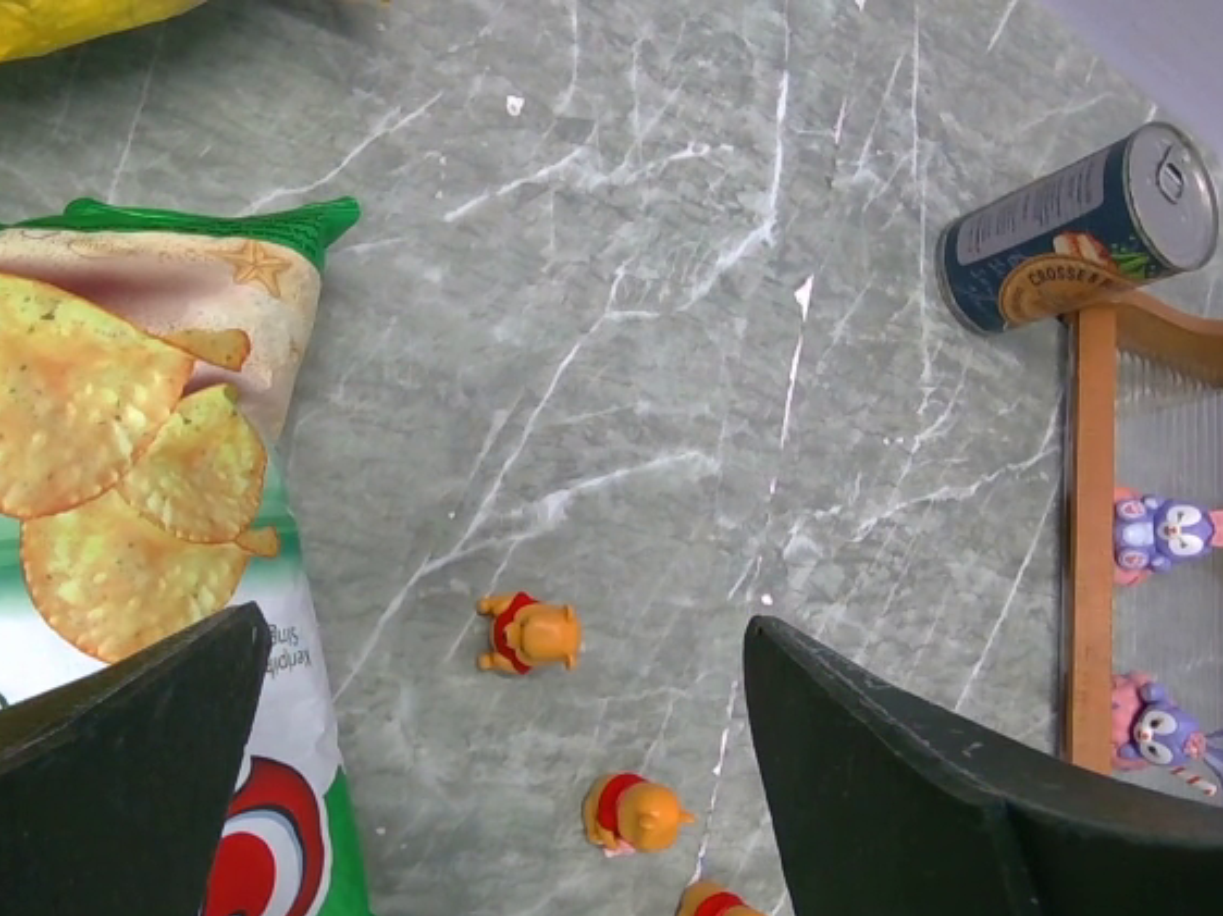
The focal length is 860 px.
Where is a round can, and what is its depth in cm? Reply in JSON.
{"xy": [1126, 218], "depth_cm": 39.6}
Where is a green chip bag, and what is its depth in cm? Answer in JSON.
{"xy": [66, 386], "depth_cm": 21.5}
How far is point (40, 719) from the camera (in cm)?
9.3
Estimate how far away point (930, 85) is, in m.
0.50
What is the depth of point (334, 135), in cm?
34.3
